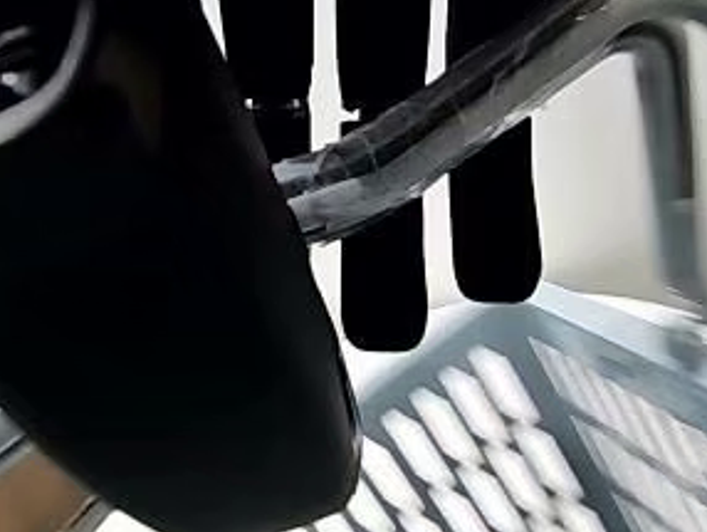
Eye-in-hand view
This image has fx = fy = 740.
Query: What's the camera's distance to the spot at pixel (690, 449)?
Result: 25.0 cm
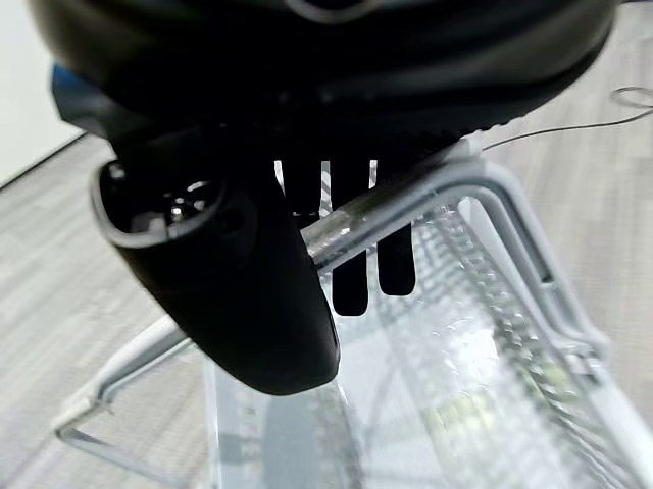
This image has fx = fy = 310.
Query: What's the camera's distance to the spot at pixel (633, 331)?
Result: 56.8 cm
